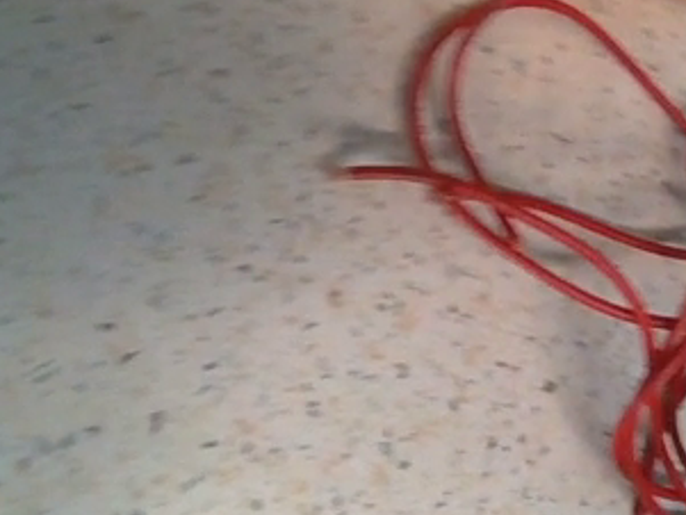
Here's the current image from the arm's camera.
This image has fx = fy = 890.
From the lens, pixel <42, 283> is about 17.5 centimeters away.
The estimated distance from pixel <593, 23> to pixel <267, 226> is 11.5 centimeters.
The image puts pixel <71, 340> at a depth of 17.8 centimeters.
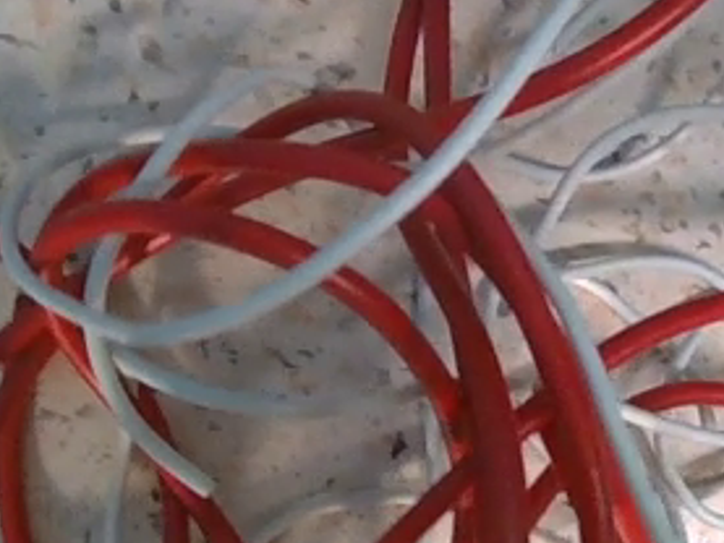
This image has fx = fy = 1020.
From the lens, pixel <147, 400> is about 12.5 centimeters away.
The estimated distance from pixel <565, 254> to pixel <147, 400> is 5.8 centimeters.
The image puts pixel <552, 152> at a depth of 13.6 centimeters.
